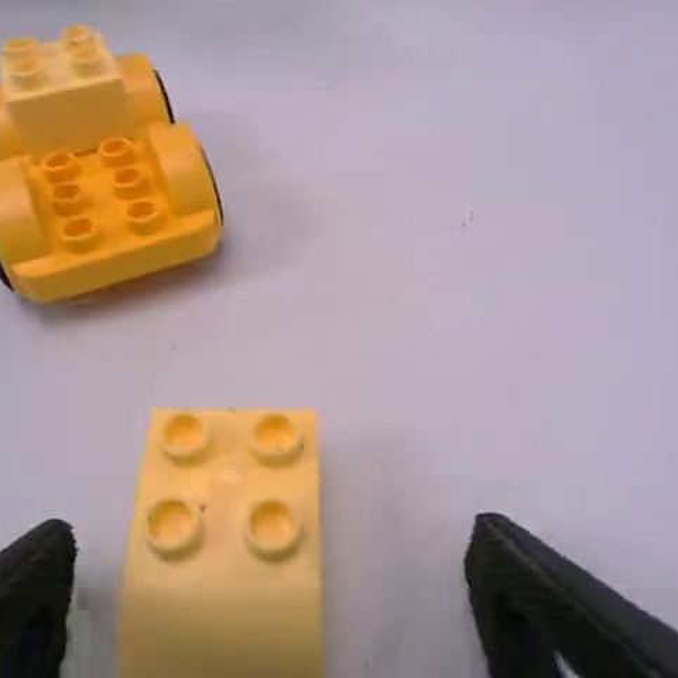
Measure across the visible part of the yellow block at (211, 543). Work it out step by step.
Physical span ≈ 3.1 cm
Opposite edges: (129, 543), (319, 543)
Span in pixels = 319 − 129 = 190 px
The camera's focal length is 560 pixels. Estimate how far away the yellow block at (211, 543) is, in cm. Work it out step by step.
Distance from the camera = focal length × physical span ÷ span in pixels = 560 × 3.1 ÷ 190 = 9.1 cm
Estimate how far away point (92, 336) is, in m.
0.147
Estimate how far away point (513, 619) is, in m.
0.082
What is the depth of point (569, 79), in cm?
22.1
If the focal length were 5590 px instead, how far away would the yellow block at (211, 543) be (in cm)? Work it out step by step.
Distance from the camera = focal length × physical span ÷ span in pixels = 5590 × 3.1 ÷ 190 = 91.2 cm
